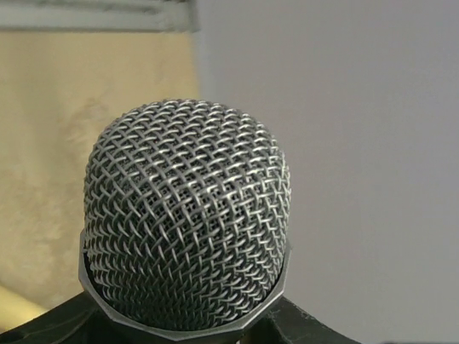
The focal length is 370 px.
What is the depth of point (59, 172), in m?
0.385
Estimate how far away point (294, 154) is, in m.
0.544
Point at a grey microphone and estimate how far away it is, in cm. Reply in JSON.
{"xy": [185, 257], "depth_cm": 7.4}
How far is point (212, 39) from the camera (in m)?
0.555
